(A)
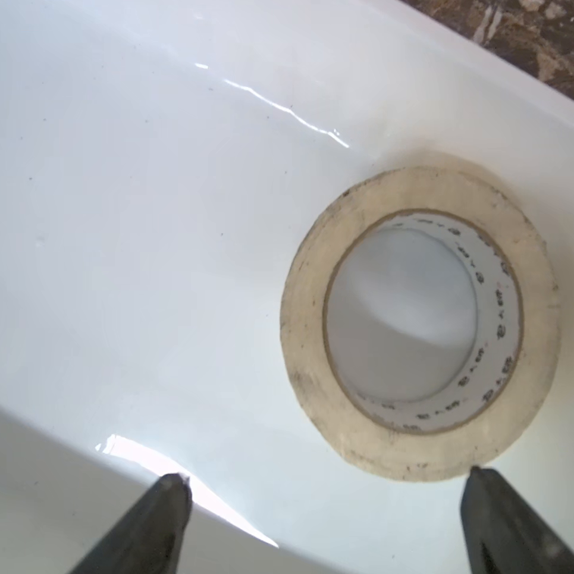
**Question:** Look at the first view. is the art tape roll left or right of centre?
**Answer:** Right.

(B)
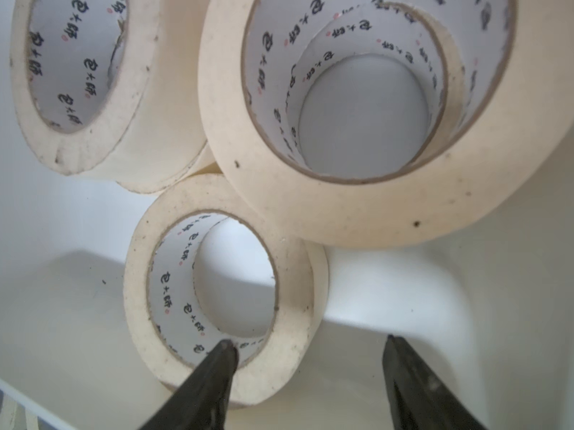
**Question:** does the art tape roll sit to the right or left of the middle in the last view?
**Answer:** Right.

